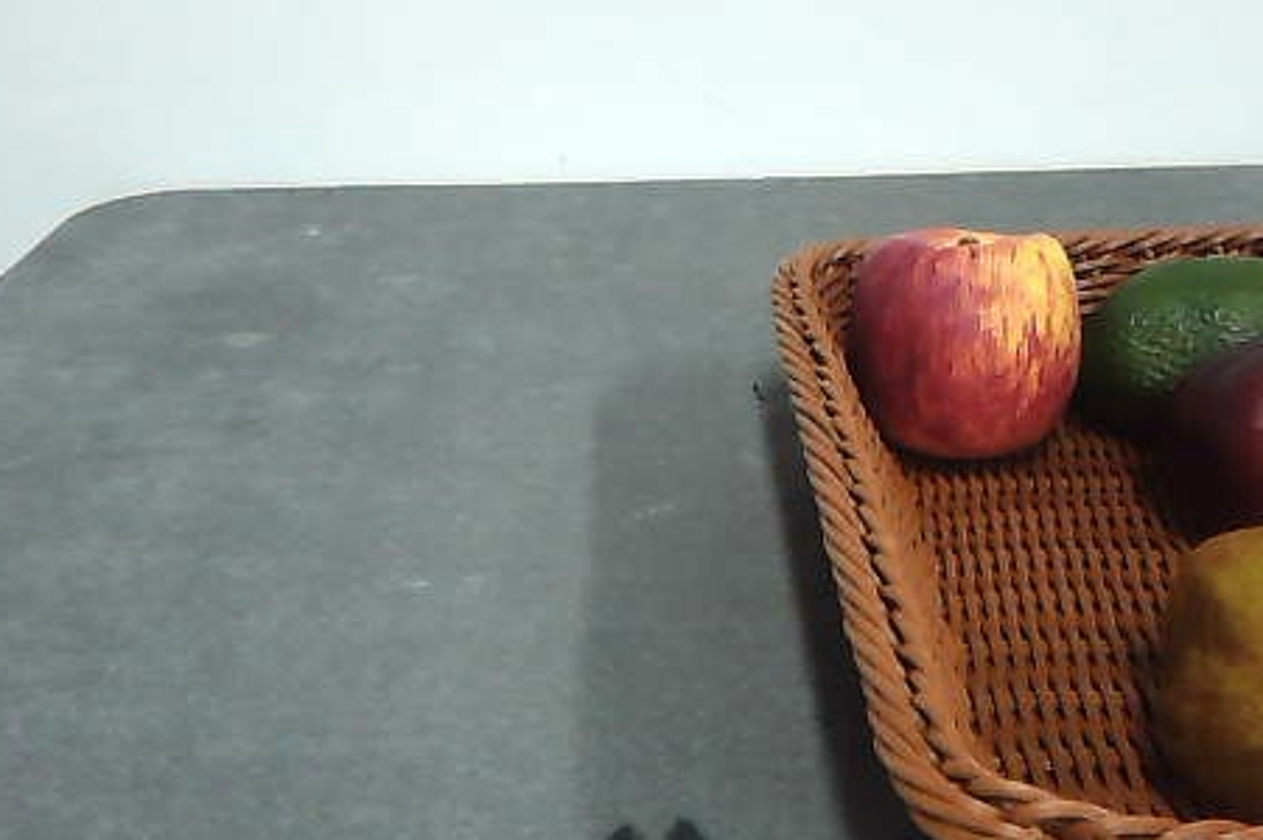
Input: Is the width of the apple at <961, 343> above 0.04 metres?
[A] Yes
[B] No
Output: [A] Yes
Input: Camera distance of the apple at <961, 343>?
[A] 0.371 metres
[B] 0.176 metres
Output: [A] 0.371 metres
Input: i need the depth for the wicker basket at <1001, 583>
[A] 0.209 metres
[B] 0.353 metres
Output: [B] 0.353 metres
